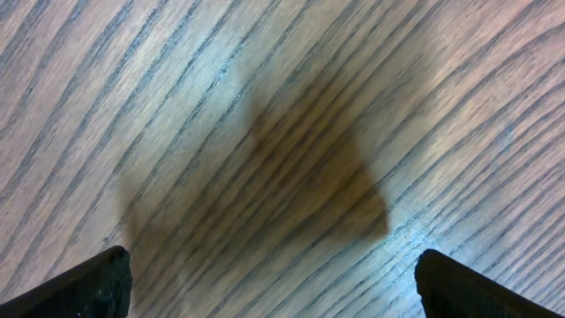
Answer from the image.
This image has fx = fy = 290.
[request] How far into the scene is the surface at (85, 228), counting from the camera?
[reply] 4.2 in
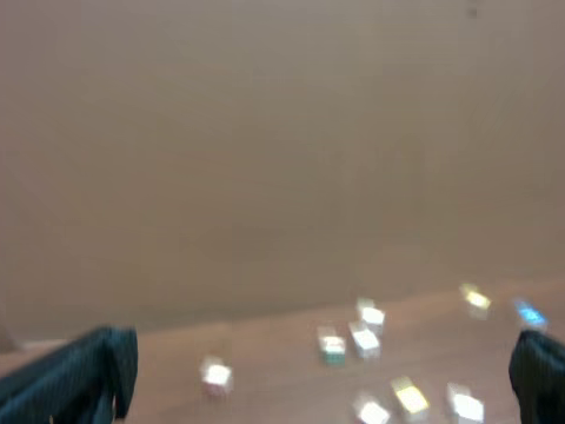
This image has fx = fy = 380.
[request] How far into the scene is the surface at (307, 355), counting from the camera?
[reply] 25.5 in
